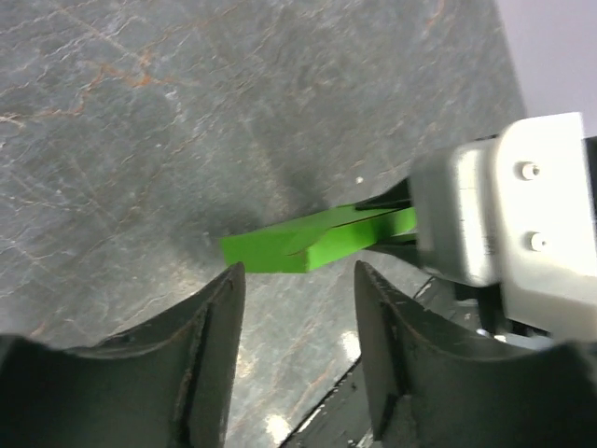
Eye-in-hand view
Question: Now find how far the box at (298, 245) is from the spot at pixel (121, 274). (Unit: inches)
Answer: 5 inches.

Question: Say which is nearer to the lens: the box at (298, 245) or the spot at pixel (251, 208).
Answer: The box at (298, 245).

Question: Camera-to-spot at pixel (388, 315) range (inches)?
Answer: 4 inches.

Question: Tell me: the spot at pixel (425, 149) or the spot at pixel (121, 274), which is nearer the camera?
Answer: The spot at pixel (121, 274).

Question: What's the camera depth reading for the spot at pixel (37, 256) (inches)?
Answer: 8 inches.

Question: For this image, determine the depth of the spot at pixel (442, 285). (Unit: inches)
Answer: 18 inches.

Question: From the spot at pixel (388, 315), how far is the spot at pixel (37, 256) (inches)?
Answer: 8 inches.

